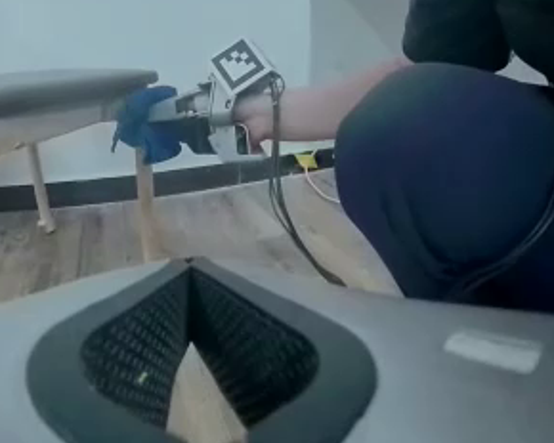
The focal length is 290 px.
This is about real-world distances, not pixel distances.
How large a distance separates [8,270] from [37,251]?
87mm

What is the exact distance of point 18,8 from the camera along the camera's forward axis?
385 mm

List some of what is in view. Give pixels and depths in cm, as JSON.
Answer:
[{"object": "leg", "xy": [146, 207], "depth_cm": 53.0}, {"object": "cloth", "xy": [148, 130], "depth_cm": 36.8}]

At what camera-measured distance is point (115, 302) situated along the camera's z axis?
8.0 cm

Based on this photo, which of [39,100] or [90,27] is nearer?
[39,100]

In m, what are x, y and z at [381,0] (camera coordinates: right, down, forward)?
(0.495, -0.846, 0.991)

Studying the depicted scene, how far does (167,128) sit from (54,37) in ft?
1.709

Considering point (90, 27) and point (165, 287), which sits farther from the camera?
point (90, 27)

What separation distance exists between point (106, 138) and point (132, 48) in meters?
0.274

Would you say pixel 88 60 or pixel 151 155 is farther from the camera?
pixel 88 60

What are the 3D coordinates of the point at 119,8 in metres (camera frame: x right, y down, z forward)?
(-0.388, -0.543, 0.530)

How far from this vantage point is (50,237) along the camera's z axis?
0.612m

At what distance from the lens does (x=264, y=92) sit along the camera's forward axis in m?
0.356

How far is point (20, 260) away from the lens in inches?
20.75

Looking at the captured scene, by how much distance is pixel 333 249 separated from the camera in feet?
2.585

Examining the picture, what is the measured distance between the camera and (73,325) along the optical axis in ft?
0.216

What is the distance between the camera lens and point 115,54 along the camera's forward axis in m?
0.590

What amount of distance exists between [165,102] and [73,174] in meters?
0.557
